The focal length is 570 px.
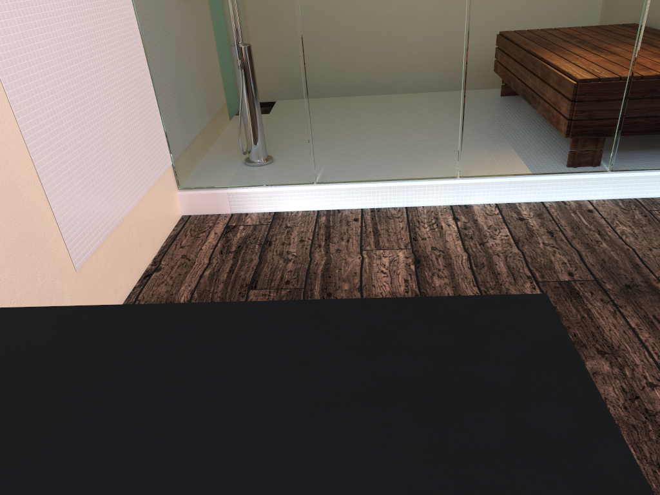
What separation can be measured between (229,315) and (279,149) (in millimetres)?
2168

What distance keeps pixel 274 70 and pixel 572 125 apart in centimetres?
133

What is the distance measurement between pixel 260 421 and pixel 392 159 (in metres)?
2.32

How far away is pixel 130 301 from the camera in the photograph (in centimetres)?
214

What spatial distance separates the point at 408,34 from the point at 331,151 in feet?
1.98

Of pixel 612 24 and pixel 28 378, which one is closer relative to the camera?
pixel 28 378

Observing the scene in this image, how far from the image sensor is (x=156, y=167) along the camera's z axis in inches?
99.4

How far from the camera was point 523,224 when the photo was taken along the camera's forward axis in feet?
8.22

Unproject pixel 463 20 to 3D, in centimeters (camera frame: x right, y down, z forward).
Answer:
(55, -102, 233)

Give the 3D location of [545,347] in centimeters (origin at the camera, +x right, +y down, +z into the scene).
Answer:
(19, 7, 50)

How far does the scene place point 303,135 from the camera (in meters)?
2.61

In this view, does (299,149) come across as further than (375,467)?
Yes

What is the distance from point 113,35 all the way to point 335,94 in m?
0.92

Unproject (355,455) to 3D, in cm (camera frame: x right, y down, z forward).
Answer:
(2, 13, 42)

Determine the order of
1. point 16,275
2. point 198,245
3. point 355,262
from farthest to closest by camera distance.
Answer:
point 198,245
point 355,262
point 16,275

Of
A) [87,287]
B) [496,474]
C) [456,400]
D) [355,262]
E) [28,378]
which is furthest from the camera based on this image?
[355,262]

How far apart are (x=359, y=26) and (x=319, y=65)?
23 cm

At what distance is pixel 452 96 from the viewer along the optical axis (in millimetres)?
2491

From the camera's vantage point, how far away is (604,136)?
2551mm

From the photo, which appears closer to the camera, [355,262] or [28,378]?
[28,378]

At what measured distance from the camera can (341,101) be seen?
2.53 metres

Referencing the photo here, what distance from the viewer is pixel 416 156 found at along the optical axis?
265cm

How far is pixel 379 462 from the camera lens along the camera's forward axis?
408 mm
